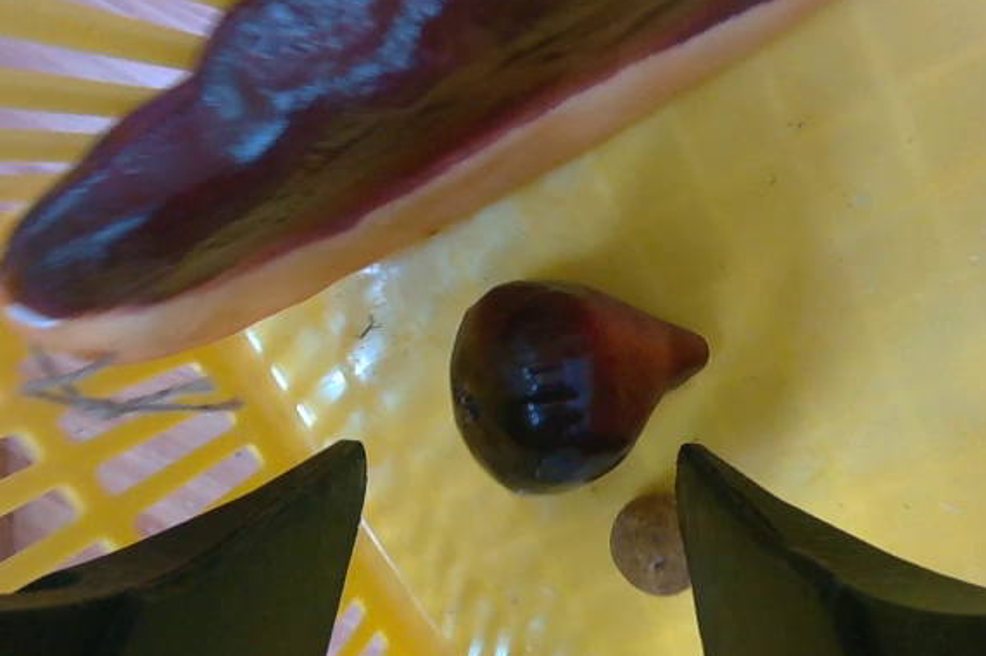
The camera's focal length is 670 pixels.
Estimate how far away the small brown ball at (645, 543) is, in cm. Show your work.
Actual span: about 2.6 cm
Endpoints: (636, 497), (656, 596)
Span in the image = sqrt((656 - 636)^2 + (596 - 497)^2) = 101 px
Depth = focal length * actual span / span in the image = 670 * 2.6 / 101 = 17.2 cm
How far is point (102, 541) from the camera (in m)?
0.151
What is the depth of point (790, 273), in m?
0.166
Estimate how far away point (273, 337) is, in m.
0.197
